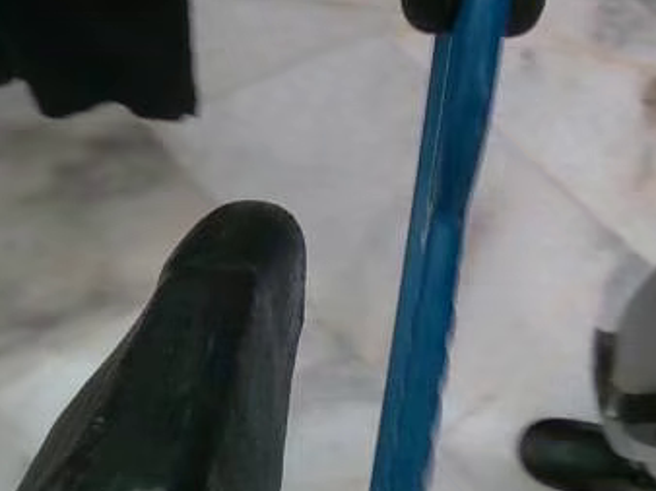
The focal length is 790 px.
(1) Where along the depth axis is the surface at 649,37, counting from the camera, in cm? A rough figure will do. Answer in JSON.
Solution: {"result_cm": 99}
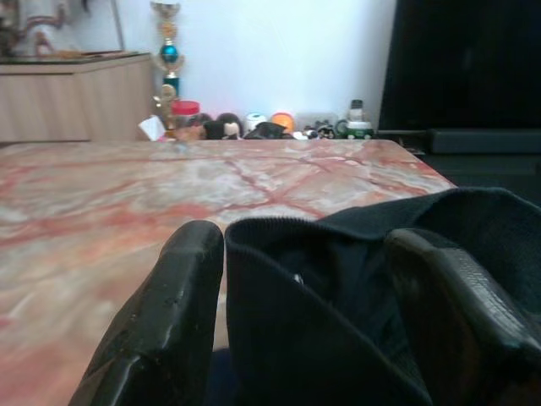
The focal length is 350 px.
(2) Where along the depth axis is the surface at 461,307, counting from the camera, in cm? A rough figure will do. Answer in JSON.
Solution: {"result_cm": 6}
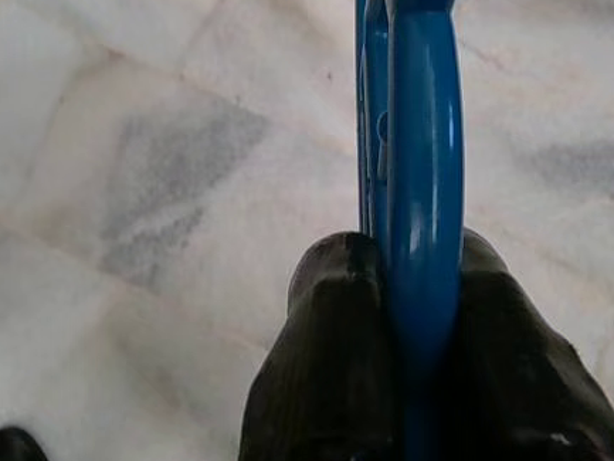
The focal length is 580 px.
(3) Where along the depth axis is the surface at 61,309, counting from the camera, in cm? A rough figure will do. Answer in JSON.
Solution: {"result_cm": 65}
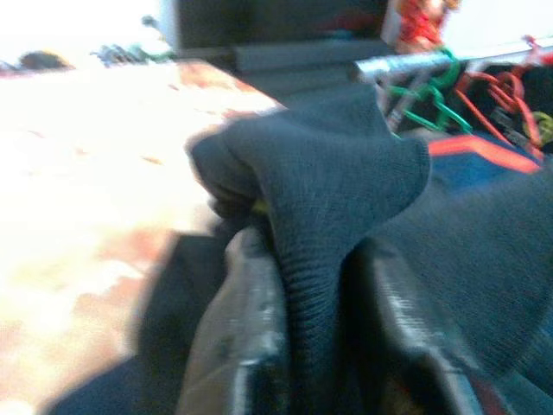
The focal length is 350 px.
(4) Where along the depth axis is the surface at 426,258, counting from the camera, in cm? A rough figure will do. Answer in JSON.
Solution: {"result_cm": 9}
